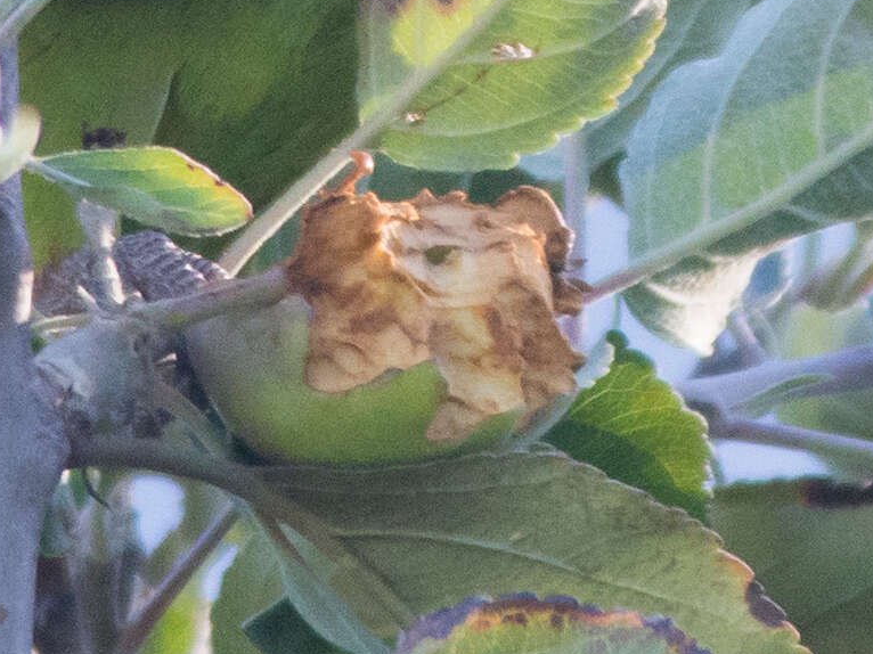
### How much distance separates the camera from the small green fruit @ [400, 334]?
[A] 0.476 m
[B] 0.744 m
A

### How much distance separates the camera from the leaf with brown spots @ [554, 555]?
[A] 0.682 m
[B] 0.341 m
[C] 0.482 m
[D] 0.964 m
C

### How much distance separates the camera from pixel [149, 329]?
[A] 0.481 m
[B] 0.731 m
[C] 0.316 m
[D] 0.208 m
A

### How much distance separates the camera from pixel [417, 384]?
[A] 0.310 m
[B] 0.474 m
B

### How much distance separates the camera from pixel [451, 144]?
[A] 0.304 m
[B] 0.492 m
B

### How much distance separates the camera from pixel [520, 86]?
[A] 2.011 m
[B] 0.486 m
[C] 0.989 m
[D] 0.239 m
B

